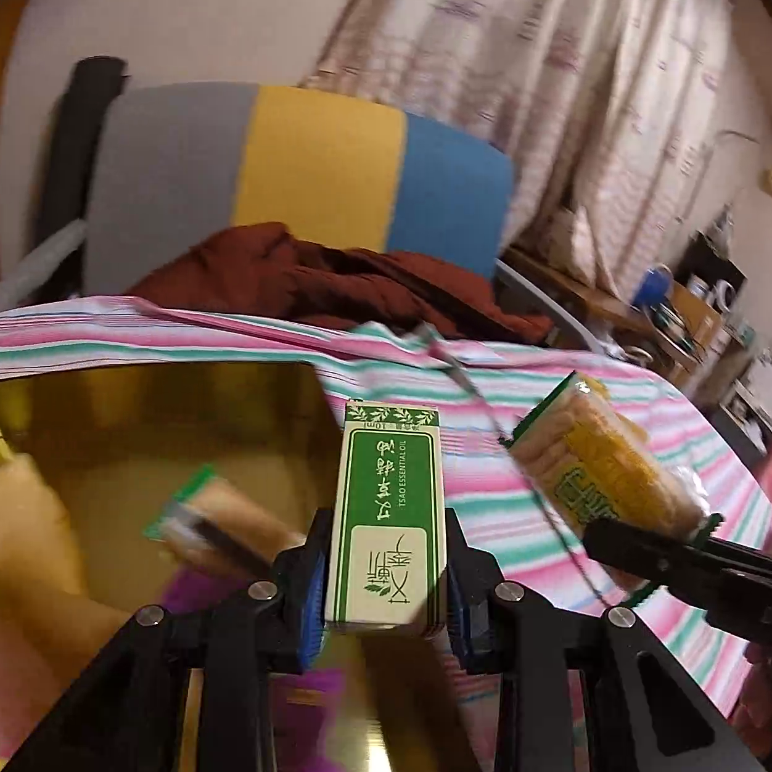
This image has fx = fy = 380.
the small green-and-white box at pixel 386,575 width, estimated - 1.2 inches.
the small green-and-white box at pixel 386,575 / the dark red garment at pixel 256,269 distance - 18.7 inches.
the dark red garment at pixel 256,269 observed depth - 18.2 inches.
